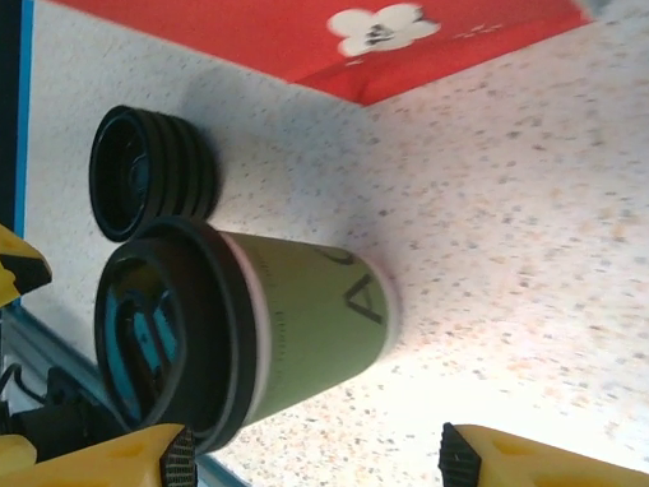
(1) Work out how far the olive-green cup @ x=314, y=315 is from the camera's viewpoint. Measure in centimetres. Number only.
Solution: 19
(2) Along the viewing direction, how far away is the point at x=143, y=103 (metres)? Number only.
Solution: 0.42
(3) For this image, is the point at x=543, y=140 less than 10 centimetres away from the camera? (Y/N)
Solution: N
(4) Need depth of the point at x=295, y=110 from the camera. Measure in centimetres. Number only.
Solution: 29
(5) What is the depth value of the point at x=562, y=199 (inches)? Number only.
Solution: 8
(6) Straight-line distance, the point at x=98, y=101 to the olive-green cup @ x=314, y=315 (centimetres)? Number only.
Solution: 39
